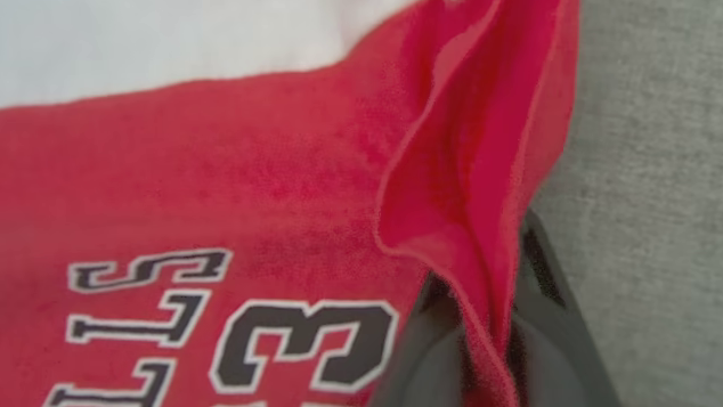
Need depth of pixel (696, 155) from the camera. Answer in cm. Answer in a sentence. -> In this image, the depth of pixel (696, 155) is roughly 9.3 centimeters.
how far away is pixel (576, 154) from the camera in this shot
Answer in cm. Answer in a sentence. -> From where the picture was taken, pixel (576, 154) is about 10.0 centimeters away.
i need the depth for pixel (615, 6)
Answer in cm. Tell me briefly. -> Judging by eye, pixel (615, 6) is 10.5 centimeters from the camera.
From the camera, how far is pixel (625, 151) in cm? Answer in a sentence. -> In this image, the depth of pixel (625, 151) is roughly 9.7 centimeters.
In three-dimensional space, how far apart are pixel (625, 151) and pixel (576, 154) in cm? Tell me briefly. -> distance from pixel (625, 151) to pixel (576, 154) is roughly 0.9 centimeters
